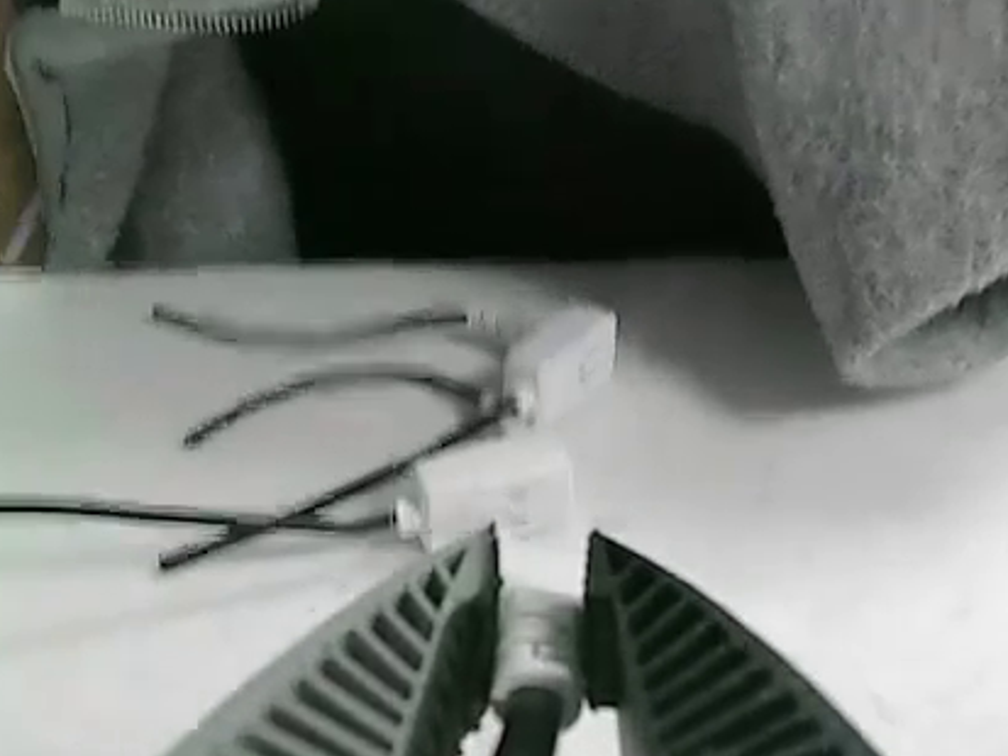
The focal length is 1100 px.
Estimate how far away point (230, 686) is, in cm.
31.3
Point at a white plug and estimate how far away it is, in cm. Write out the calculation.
Location: (557, 364)
Endpoints: (539, 325), (586, 396)
Span in pixels = √((586 − 539)² + (396 − 325)²) = 85 px
Real span ≈ 3.3 cm
Depth = focal length × real span / span in pixels = 1100 × 3.3 / 85 = 42.7 cm
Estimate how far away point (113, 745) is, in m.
0.297
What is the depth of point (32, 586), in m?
0.339
